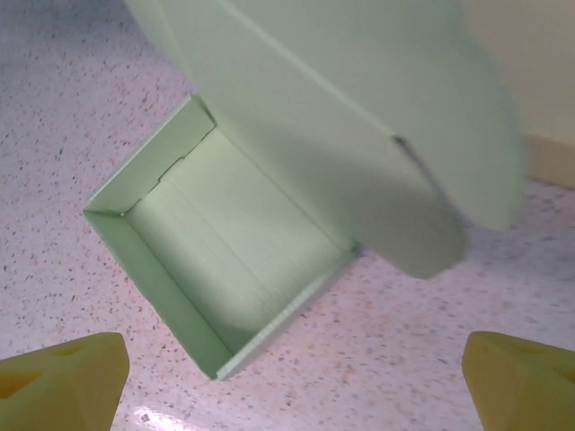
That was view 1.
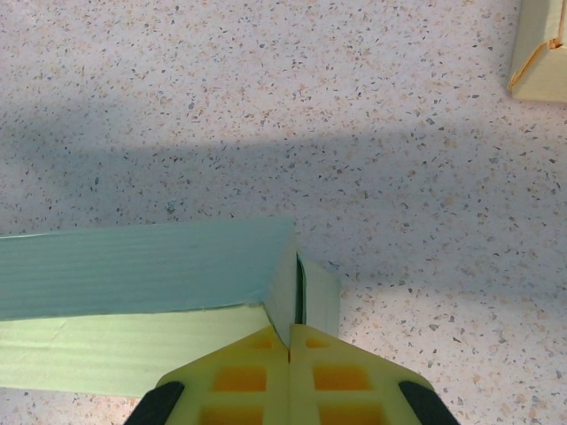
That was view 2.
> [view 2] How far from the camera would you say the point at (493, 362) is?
168 mm.
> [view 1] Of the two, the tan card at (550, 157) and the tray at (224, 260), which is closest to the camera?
The tan card, by the look of it.
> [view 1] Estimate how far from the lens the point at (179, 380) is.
Looks like 235 mm.
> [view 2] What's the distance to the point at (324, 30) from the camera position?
That's 226 mm.
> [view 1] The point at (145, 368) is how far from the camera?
I'd say 242 mm.
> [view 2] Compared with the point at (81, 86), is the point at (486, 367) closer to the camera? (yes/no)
yes
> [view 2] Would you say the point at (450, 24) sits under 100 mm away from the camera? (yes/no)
no
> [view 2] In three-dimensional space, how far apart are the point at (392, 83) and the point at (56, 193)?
243 mm
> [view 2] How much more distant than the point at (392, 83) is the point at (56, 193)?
Approximately 41 mm.
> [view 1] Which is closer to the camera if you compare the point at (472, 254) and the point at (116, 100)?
That would be the point at (472, 254).
